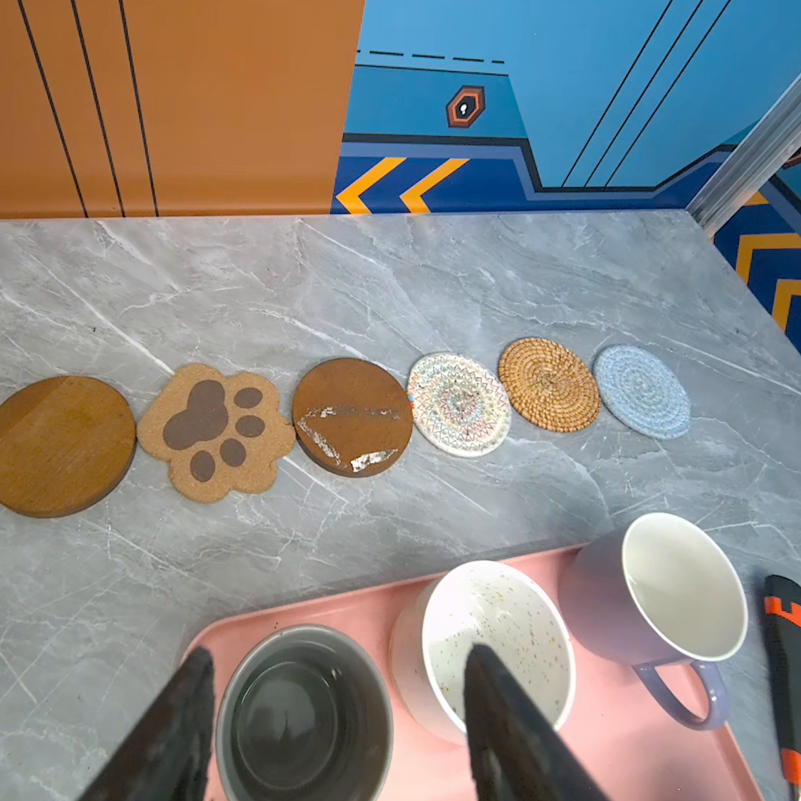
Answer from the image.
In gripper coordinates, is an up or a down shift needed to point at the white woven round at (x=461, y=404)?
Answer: In the tool frame, the vertical direction toward the white woven round at (x=461, y=404) is down.
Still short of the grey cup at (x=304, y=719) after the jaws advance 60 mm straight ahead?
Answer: yep
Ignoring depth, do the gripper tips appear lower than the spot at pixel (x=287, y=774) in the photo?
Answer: Nope.
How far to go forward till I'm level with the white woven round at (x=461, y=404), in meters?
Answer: The white woven round at (x=461, y=404) is 0.344 m ahead.
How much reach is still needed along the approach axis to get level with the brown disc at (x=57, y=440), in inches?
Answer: About 10.1 in.
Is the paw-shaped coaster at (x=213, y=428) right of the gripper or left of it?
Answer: The answer is left.
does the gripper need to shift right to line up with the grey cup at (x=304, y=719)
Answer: nope
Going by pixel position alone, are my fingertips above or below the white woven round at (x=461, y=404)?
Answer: The fingertips appear below the white woven round at (x=461, y=404) in the 2D image.
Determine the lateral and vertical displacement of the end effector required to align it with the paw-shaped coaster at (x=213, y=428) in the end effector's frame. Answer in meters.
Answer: To center the paw-shaped coaster at (x=213, y=428) on the tool axis, the gripper moves 0.102 m left and 0.111 m down.
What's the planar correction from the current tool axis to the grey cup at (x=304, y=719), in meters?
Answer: To center the grey cup at (x=304, y=719) on the tool axis, the gripper moves 0.022 m left and 0.223 m down.
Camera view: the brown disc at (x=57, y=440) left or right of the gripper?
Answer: Left, as far as I can tell.
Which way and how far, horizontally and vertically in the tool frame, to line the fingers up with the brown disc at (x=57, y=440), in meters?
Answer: To line the gripper up with the brown disc at (x=57, y=440) in its own frame, it should move 0.214 m left and 0.103 m down.
